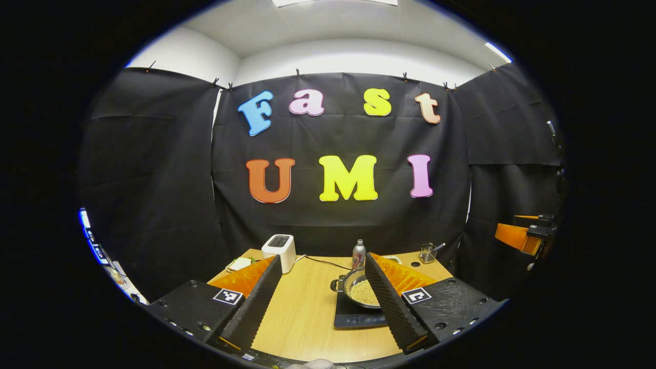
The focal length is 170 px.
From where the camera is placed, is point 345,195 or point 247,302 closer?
point 247,302

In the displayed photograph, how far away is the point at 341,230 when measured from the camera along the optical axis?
0.873 meters

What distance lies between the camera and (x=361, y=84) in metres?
0.787

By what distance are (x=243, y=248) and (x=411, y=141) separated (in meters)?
1.292

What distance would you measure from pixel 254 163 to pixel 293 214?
0.397 m

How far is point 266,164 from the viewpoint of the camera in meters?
0.860

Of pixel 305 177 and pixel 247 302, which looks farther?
pixel 305 177

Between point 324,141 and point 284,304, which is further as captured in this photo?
point 324,141

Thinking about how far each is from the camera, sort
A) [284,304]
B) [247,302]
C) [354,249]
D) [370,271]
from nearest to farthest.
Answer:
[247,302]
[370,271]
[284,304]
[354,249]

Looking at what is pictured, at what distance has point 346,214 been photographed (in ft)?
2.836

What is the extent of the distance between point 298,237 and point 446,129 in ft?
3.898

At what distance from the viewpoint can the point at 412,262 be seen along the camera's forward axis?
0.641m

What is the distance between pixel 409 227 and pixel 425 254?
9.52 inches

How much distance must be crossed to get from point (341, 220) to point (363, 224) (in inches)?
4.96

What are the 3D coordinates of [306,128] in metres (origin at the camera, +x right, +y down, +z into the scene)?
(-0.112, -0.364, 0.832)

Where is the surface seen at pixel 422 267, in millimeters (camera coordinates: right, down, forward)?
(436, 416, 579)

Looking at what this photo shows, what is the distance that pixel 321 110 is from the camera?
81.5 cm

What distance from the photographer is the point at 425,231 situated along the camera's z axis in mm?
853

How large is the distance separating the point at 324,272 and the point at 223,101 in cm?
136.0

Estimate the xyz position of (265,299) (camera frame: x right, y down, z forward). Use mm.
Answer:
(-43, 87, 82)

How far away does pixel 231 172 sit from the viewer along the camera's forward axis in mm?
877

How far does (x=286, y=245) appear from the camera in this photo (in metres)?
0.682

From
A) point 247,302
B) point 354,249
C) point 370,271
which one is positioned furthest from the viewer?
point 354,249
